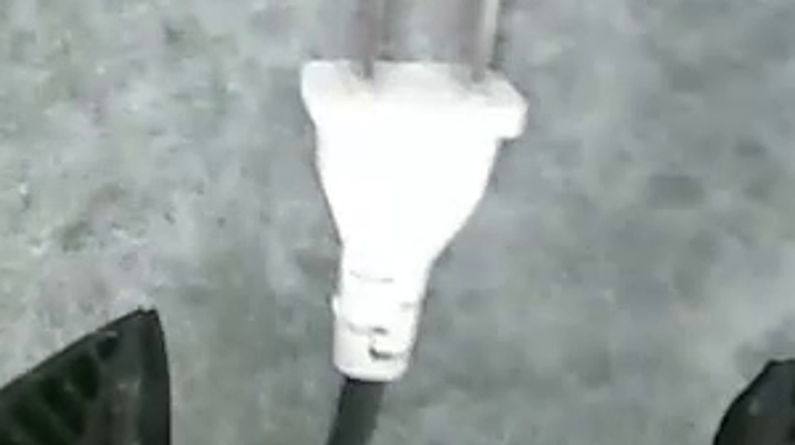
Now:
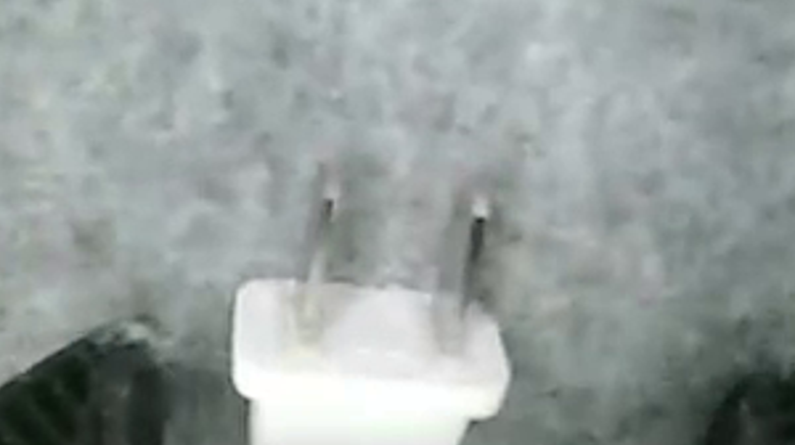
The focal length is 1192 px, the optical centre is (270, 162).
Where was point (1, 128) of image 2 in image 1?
out of view
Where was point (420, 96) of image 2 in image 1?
out of view
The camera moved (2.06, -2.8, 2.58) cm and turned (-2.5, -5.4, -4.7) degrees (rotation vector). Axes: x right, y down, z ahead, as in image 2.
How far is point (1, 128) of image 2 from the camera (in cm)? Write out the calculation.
Same point in image 1: out of view, so can't triangulate
Depth ~ 10.6 cm
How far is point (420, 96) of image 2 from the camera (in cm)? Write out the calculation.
Same point in image 1: out of view, so can't triangulate
Depth ~ 10.3 cm
